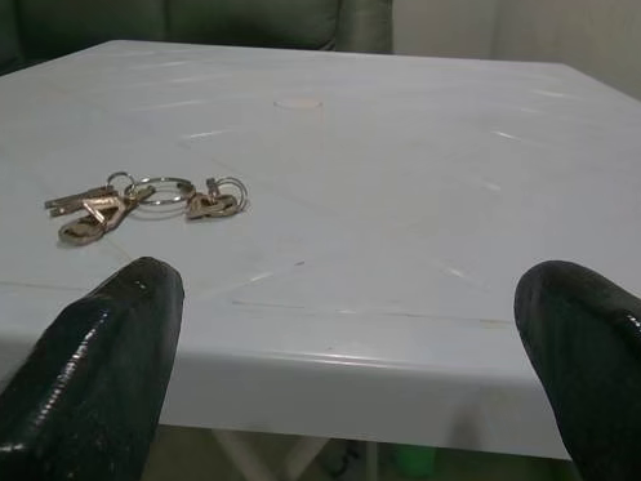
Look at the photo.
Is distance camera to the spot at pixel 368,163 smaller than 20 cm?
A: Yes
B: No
B
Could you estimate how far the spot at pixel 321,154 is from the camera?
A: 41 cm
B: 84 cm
A
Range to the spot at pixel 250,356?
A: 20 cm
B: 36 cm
A
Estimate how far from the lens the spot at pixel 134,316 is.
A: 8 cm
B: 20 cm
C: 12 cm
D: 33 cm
A
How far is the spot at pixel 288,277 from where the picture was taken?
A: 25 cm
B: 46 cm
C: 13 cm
A
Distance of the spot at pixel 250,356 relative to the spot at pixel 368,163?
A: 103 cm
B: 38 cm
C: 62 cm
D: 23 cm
D
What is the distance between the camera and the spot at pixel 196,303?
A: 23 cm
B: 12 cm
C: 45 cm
A
